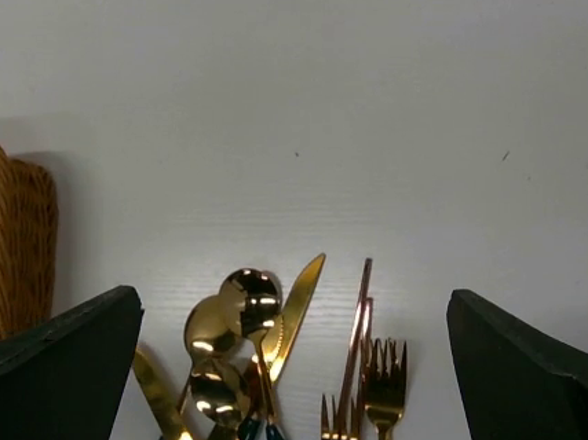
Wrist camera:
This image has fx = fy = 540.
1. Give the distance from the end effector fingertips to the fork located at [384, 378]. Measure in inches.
8.0 in
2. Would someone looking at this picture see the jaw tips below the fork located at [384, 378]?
no
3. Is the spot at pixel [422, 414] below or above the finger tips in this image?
below
